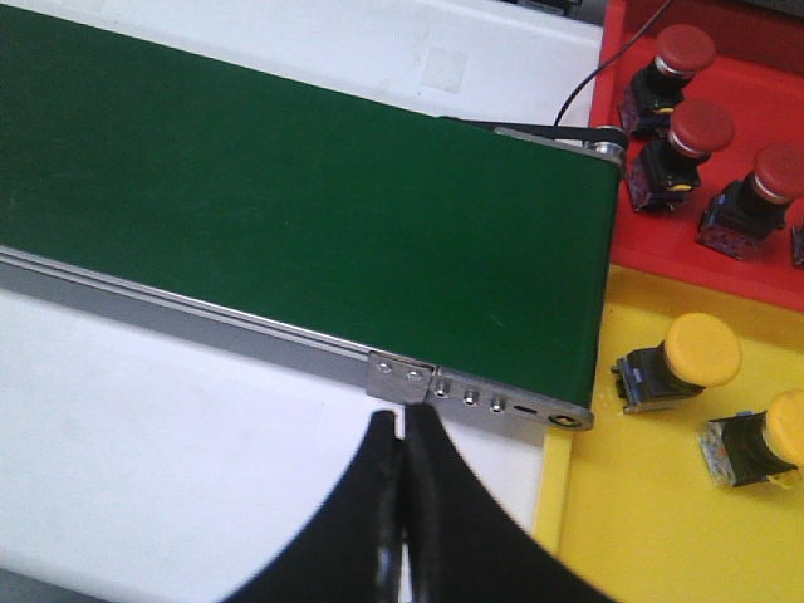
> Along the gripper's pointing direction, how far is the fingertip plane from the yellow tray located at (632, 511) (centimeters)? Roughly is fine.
18 centimeters
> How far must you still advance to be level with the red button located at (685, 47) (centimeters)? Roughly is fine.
33 centimeters
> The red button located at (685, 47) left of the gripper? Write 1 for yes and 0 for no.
0
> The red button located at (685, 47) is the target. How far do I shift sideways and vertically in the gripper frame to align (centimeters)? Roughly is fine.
right: 18 centimeters and up: 7 centimeters
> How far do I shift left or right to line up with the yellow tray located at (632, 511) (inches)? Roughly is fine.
right: 5 inches
